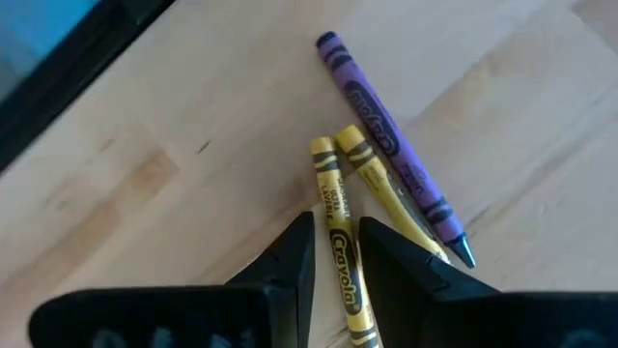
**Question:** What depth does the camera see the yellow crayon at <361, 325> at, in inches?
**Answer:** Depth: 4.1 in.

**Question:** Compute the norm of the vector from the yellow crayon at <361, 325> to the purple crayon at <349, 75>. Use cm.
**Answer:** Roughly 8.3 cm in a straight line.

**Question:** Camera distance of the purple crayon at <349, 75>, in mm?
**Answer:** It's roughly 103 mm from the lens.

